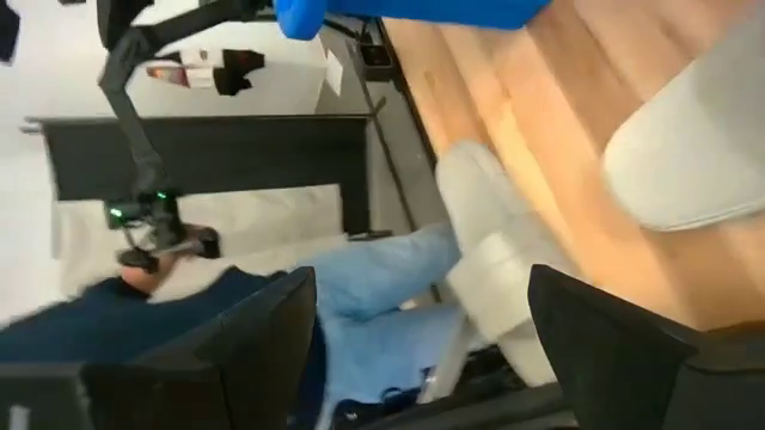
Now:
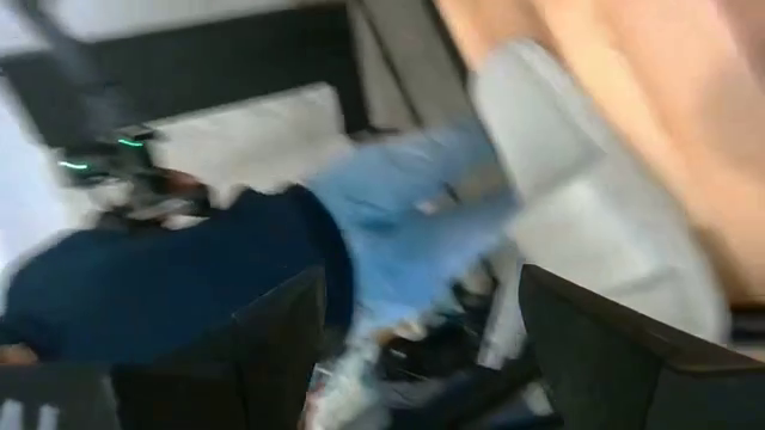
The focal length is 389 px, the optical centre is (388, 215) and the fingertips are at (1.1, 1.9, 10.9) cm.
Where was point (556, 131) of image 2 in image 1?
[487, 204]
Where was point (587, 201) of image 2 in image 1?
[502, 251]
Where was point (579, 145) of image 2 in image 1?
[502, 214]
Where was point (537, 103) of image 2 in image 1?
[476, 183]
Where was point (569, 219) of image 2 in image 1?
[491, 266]
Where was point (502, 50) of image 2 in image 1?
[458, 146]
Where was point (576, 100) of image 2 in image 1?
[505, 185]
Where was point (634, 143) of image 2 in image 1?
[543, 219]
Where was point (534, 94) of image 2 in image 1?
[475, 177]
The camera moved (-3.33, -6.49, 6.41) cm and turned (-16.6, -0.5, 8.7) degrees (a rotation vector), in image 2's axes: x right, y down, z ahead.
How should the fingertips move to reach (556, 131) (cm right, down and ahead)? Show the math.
Match in image 1: (487, 204)
Lens distortion: small
Without the rotation = (487, 204) rotated by (16.6, 0.5, -8.7) degrees = (485, 71)
Disparity in x = 485 − 556 = -71 px
Pixels from centre = 485 − 388 = 97 px
Depth = (focal length × move right − pixels from centre × move ahead) / disparity = (389 × (-3.33) − 97 × 6.41) / (-71) = (-1295.37 − 621.77) / (-71) = -1917.14 / (-71) = 27.0 cm
Right of the camera = (x − centre x) × depth / focal length = (556 − 388) × 27.0 / 389 = 11.7 cm
Down from the camera = (y − centre y) × depth / focal length = (131 − 215) × 27.0 / 389 = -5.8 cm
Offset = (right, down, depth) − fingertips = (11.7, -5.8, 27.0) − (1.1, 1.9, 10.9) = (10.6, -7.7, 16.1) cm
If I closed now, would that point be between the fingertips? no
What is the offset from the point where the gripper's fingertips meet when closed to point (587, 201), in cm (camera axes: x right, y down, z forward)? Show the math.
Match in image 1: (502, 251)
Lens distortion: small
Without the rotation = (502, 251) rotated by (16.6, 0.5, -8.7) degrees = (504, 119)
Disparity in x = 504 − 587 = -83 px
Pixels from centre = 504 − 388 = 116 px
Depth = (focal length × move right − pixels from centre × move ahead) / disparity = (389 × (-3.33) − 116 × 6.41) / (-83) = (-1295.37 − 743.56) / (-83) = -2038.93 / (-83) = 24.6 cm
Right of the camera = (x − centre x) × depth / focal length = (587 − 388) × 24.6 / 389 = 12.6 cm
Down from the camera = (y − centre y) × depth / focal length = (201 − 215) × 24.6 / 389 = -0.9 cm
Offset = (right, down, depth) − fingertips = (12.6, -0.9, 24.6) − (1.1, 1.9, 10.9) = (11.5, -2.8, 13.7) cm
If I closed now, would that point be between the fingertips? no
